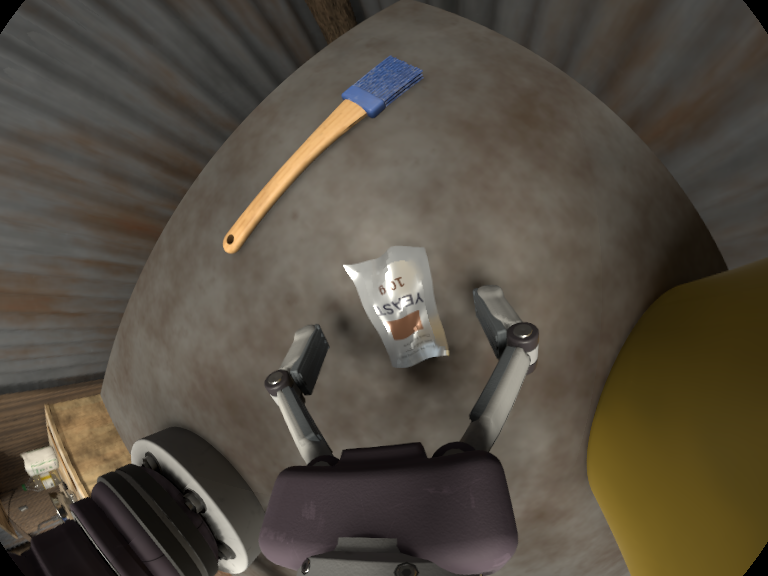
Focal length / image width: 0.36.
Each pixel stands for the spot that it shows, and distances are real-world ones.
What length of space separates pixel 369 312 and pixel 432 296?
0.039 metres

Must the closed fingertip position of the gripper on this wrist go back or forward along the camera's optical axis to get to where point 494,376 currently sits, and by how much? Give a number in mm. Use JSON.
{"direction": "back", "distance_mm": 53}

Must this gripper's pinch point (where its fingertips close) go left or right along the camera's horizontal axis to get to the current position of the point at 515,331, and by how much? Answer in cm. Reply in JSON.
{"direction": "right", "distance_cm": 3.9}

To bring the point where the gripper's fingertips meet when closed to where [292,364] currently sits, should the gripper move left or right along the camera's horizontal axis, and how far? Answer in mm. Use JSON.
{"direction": "left", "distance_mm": 45}

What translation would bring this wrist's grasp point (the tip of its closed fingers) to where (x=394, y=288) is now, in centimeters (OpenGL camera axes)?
(0.0, 1.8, -3.4)

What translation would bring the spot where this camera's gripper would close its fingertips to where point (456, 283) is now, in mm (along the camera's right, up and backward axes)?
(39, 21, -38)

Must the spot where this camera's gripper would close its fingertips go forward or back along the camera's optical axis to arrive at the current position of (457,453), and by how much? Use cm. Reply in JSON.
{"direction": "back", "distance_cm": 7.7}

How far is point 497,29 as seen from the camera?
1.011 ft

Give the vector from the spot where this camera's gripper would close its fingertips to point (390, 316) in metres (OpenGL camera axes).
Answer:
(-0.002, 0.001, -0.038)

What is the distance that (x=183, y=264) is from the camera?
210 millimetres

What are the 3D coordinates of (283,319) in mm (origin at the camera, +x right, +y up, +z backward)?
(-71, -22, -187)

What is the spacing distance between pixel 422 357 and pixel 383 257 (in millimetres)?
65

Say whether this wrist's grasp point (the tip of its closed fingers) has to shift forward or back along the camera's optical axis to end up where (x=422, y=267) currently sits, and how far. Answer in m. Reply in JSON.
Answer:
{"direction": "forward", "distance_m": 0.038}

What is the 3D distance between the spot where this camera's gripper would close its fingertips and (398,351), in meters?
0.040

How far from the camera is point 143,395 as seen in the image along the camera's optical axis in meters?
0.220

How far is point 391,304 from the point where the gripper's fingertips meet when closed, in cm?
3.6

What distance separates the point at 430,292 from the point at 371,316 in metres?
0.039

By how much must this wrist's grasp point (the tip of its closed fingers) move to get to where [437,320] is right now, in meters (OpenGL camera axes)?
(0.026, -0.001, -0.032)

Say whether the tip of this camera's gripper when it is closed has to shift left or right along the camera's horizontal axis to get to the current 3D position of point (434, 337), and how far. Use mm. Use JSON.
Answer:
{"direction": "right", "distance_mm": 24}

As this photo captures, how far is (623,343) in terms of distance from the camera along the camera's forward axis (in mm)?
141
